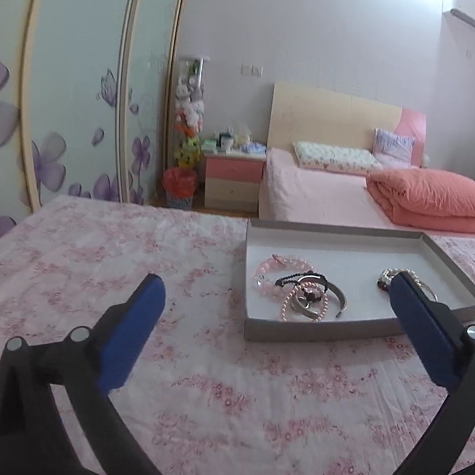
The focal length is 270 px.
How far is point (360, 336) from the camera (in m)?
0.254
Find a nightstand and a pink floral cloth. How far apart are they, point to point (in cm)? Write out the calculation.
Nightstand: at (233, 176), depth ≈ 203.5 cm
Pink floral cloth: at (221, 409), depth ≈ 16.9 cm
Offset in the image plane ≈ 45.2 cm
Depth offset = 203.5 - 16.9 = 186.6 cm
Straight-line distance = √(offset in the image plane² + depth offset²) = √(45.2² + 186.6²) = 192.0 cm
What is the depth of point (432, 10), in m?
1.890
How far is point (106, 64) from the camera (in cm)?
104.0
